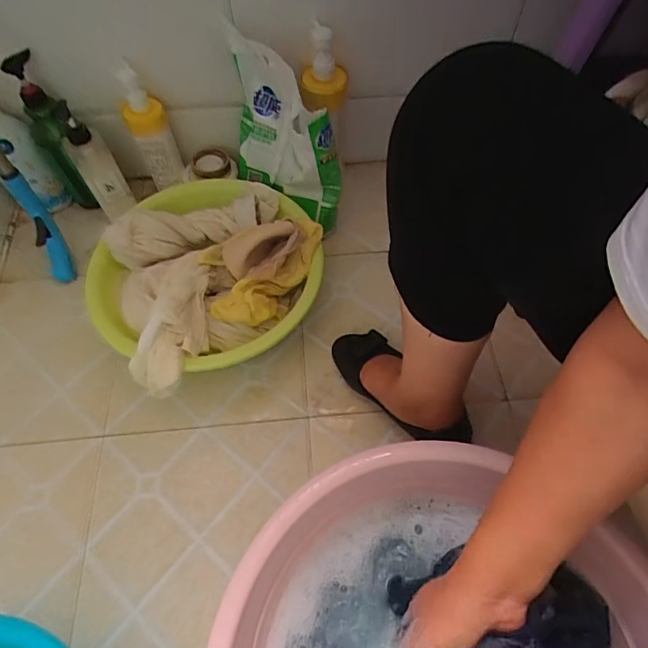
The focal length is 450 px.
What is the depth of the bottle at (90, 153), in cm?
79.2
